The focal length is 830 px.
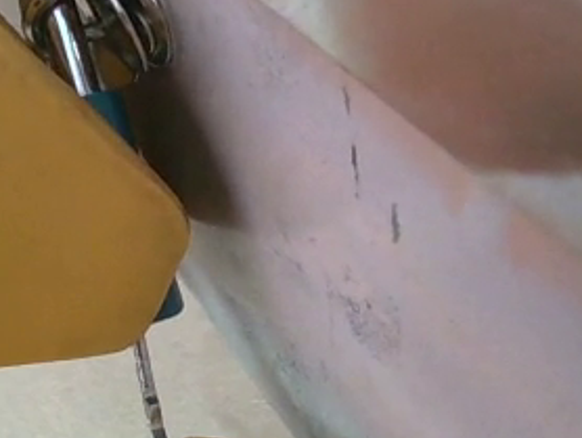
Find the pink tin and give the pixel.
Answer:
(511, 172)

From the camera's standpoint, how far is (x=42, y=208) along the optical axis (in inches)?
2.79

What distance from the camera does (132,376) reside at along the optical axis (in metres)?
0.203

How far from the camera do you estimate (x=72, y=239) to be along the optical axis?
75 mm

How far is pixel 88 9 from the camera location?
3.51 inches

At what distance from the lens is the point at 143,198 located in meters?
0.079

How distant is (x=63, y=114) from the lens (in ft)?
0.227

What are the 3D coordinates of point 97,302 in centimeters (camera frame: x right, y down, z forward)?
(-1.9, 0.8, 8.0)

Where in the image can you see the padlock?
[116,122]

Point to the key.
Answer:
(151, 401)

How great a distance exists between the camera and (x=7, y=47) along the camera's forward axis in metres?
0.064

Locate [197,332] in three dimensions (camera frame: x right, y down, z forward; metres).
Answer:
(-0.023, 0.028, 0.204)

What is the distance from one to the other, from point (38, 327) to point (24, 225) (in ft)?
0.038

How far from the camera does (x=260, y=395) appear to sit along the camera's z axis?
0.192m
